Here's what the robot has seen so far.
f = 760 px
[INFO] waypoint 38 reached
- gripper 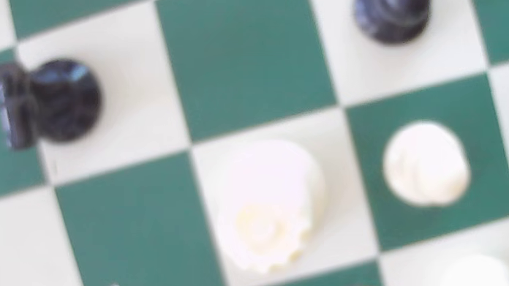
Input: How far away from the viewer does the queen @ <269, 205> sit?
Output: 13.5 cm
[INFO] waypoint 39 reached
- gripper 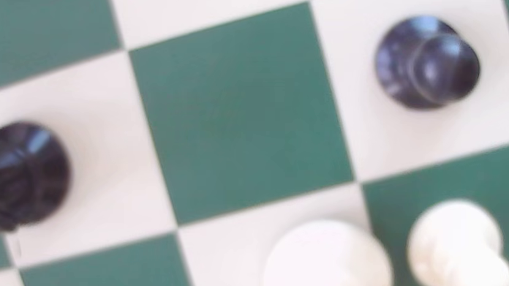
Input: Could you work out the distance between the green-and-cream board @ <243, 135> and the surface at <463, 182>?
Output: 4.5 cm
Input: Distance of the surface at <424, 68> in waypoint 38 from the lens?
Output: 18.0 cm
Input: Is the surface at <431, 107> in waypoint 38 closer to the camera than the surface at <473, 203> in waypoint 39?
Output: no
